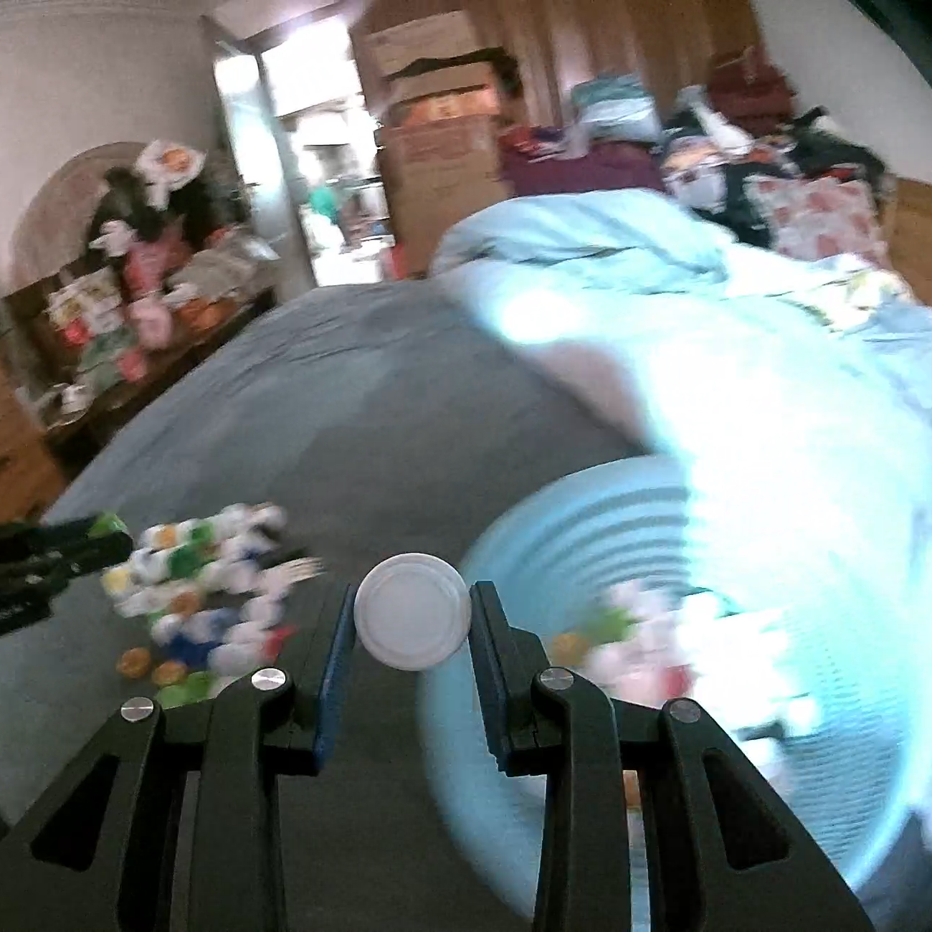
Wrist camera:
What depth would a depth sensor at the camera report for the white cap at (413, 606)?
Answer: 10.8cm from the camera.
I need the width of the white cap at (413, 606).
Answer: roughly 2.9cm
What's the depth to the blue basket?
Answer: It's roughly 31.3cm from the lens.
